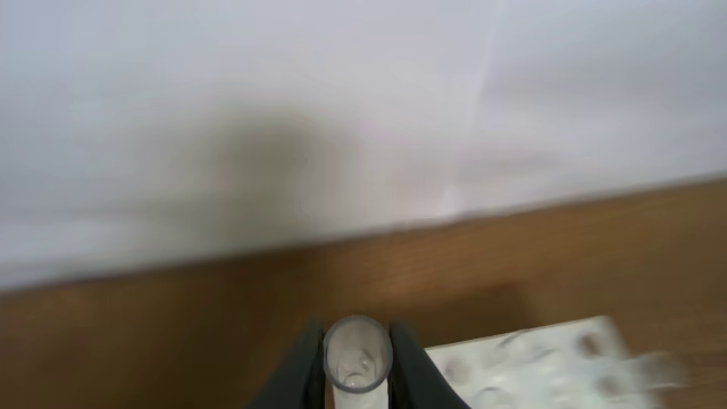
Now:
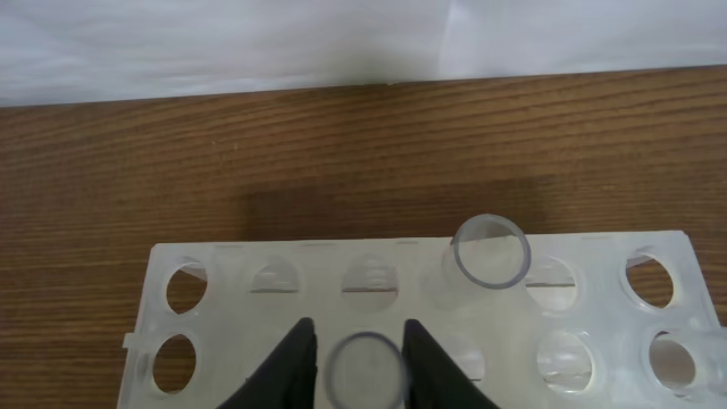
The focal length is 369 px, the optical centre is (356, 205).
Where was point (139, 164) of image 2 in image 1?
[234, 303]
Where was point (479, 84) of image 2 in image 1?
[466, 217]
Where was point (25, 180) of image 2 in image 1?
[143, 327]
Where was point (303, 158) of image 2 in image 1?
[358, 284]
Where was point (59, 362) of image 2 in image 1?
out of view
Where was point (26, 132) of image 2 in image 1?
[135, 288]
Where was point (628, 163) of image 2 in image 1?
[571, 261]
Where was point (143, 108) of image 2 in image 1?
[228, 259]
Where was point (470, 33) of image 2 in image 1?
[459, 191]
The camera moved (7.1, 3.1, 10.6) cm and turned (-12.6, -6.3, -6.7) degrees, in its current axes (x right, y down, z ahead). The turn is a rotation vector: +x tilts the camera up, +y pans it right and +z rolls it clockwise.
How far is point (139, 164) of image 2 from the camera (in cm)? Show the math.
Match in image 1: (234, 303)
Lens distortion: small
Corrected for the turn = (234, 303) rotated by (12.6, 6.3, 6.7) degrees = (275, 207)
Disparity in x = 275 - 139 = 136 px
Pixels from centre = 275 - 356 = -81 px
Depth = (focal length * move right - pixels from centre * move ahead) / disparity = (369 * 7.1 - (-81) * 10.6) / 136 = (2619.9 - (-858.6)) / 136 = 3478.5 / 136 = 25.6 cm
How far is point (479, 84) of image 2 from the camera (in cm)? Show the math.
Match in image 1: (466, 217)
Lens distortion: small
Corrected for the turn = (466, 217) rotated by (12.6, 6.3, 6.7) degrees = (516, 150)
Disparity in y = 150 - 84 = 66 px
Pixels from centre = 150 - 205 = -55 px
Depth = (focal length * move down - pixels from centre * move ahead) / disparity = (369 * 3.1 - (-55) * 10.6) / 66 = (1143.9 - (-583)) / 66 = 1726.9 / 66 = 26.2 cm
